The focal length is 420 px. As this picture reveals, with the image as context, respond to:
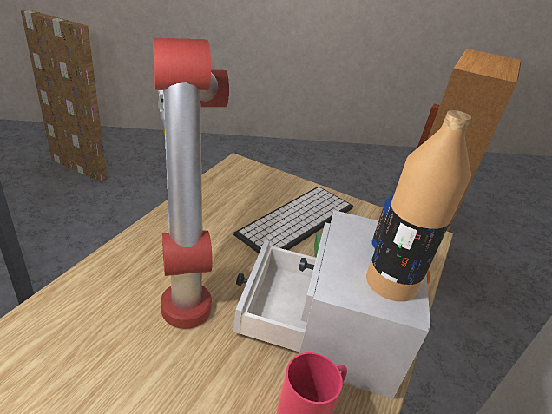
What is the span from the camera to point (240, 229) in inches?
43.22

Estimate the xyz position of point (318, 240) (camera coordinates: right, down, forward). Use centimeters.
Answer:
(10.6, 8.5, 106.5)

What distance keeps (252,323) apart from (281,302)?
11.9cm

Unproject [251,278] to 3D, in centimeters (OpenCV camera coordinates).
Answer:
(-5.1, 14.5, 86.2)

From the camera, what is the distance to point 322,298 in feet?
2.29

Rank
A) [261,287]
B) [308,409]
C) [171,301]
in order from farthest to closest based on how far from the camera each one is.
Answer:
[261,287] > [171,301] > [308,409]

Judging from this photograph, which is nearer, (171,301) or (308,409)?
(308,409)

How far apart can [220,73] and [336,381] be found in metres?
0.64

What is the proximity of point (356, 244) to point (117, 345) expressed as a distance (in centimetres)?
49.5

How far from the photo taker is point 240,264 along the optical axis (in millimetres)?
1013

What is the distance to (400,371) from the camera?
0.74 metres

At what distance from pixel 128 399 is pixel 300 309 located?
1.232ft

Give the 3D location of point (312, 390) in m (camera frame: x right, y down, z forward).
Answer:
(0.064, 0.324, 0.758)

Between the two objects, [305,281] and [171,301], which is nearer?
[171,301]

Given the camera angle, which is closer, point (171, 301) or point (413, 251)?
point (413, 251)

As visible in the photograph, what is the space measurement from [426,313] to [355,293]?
0.376 ft

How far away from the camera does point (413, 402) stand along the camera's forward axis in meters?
1.81

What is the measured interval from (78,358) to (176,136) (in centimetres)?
44.6

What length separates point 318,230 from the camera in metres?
1.16

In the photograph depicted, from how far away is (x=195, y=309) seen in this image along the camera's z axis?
0.84 m

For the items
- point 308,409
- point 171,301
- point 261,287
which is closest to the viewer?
point 308,409

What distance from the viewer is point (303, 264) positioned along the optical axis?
823mm

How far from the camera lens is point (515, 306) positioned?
2.36 m
